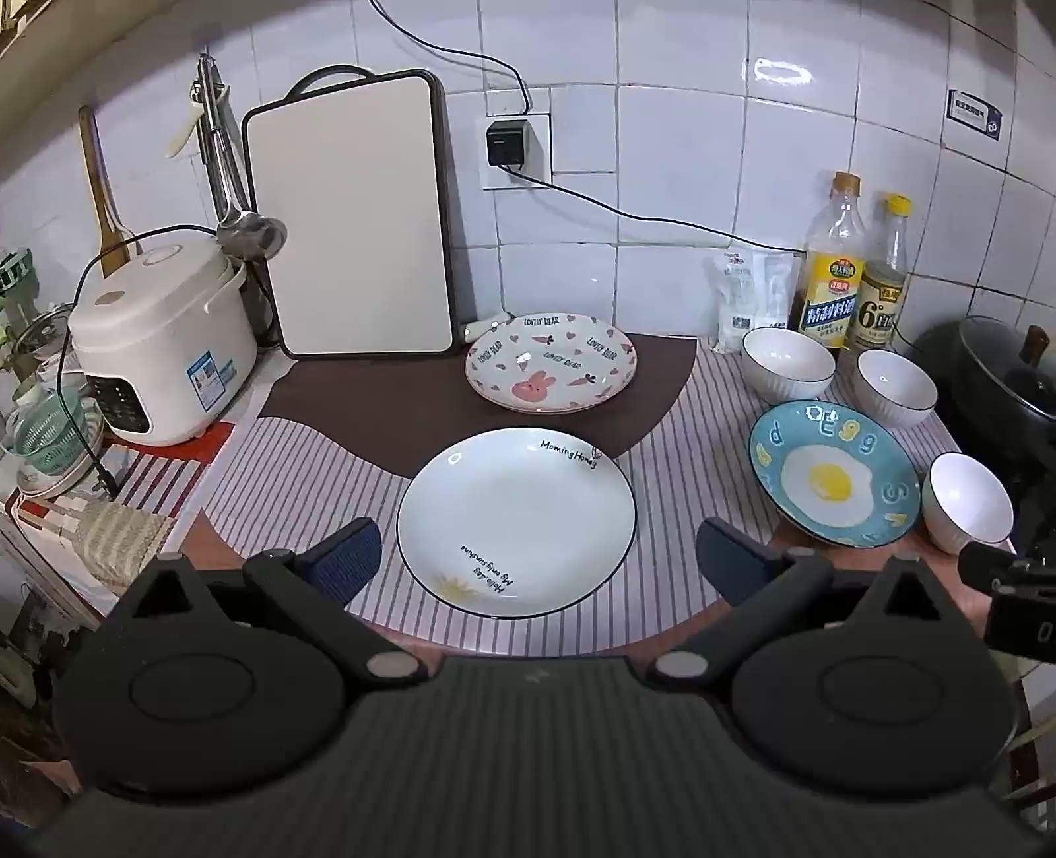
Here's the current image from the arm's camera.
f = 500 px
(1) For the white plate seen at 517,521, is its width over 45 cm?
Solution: No.
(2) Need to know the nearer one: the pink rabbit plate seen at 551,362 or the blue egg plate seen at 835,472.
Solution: The blue egg plate.
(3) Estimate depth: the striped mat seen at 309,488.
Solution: 47.8 cm.
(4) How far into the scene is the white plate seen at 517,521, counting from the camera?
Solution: 42.6 cm.
